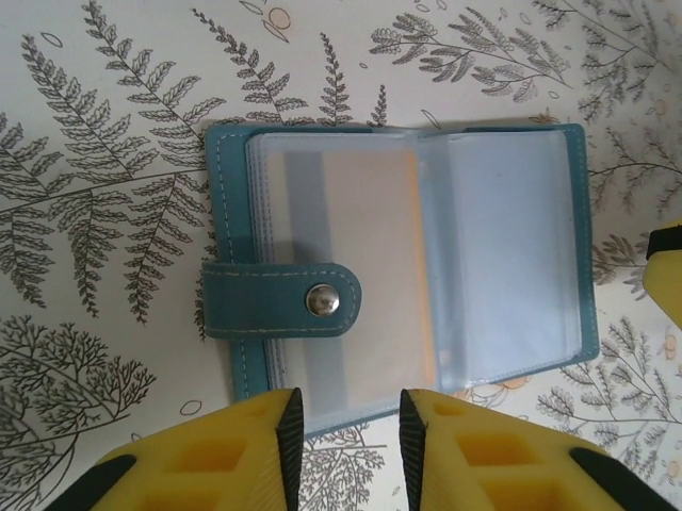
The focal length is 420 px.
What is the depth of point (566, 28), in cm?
20.1
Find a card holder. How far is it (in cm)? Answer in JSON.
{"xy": [445, 240], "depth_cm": 15.3}
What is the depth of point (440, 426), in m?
0.071
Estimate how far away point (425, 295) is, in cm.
14.9
